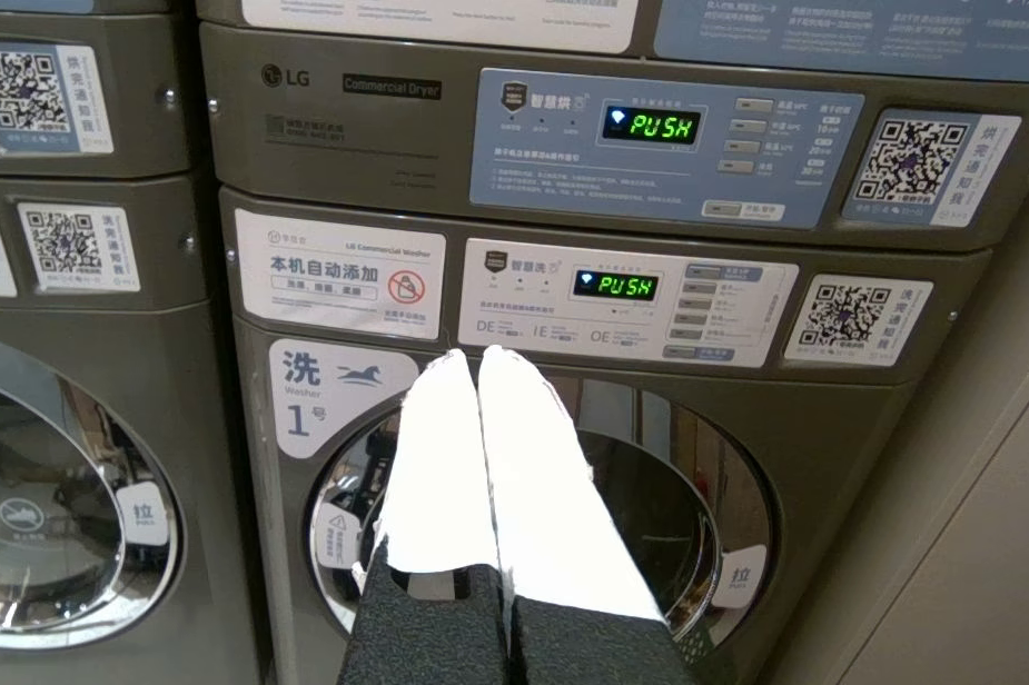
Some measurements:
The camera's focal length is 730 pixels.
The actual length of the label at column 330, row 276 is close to 190mm.
